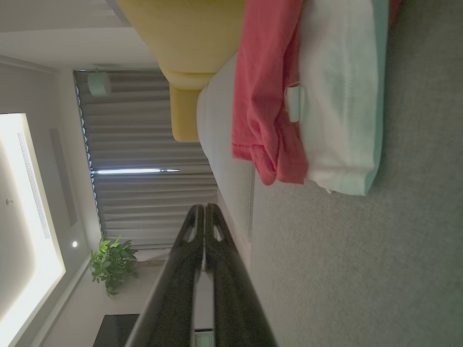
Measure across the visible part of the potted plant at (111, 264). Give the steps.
True size ≈ 70.0 cm
Edges: (93, 280), (130, 248)
Size in pixels = √((130 - 93)² + (280 - 248)²) = 49 px
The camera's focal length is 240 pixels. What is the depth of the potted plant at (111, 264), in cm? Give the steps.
Depth = focal length × true size / size in pixels = 240 × 70.0 / 49 = 342.9 cm
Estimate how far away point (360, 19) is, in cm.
11.3
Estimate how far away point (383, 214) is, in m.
0.14
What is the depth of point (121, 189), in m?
3.88
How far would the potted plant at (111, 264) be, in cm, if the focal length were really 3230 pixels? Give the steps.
Depth = focal length × true size / size in pixels = 3230 × 70.0 / 49 = 4614.3 cm
